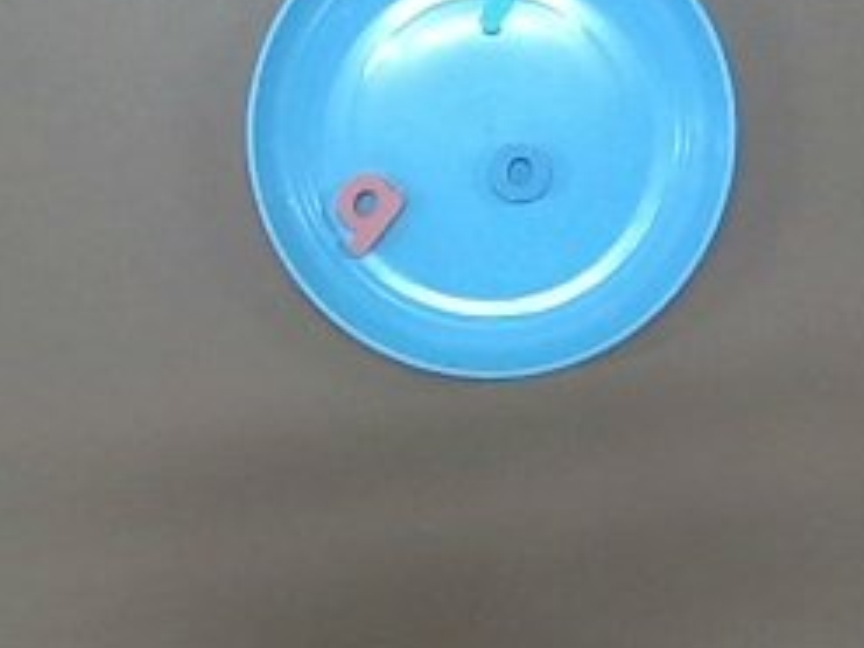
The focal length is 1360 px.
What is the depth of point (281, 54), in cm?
55.1
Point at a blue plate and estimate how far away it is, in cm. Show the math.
Location: (491, 110)
Endpoints: (250, 133), (732, 133)
Apparent span = 732 - 250 = 482 px
True span ≈ 19.6 cm
Distance from the camera = focal length * true span / apparent span = 1360 * 19.6 / 482 = 55.3 cm
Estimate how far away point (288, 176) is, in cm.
56.1
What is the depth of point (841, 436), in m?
0.593
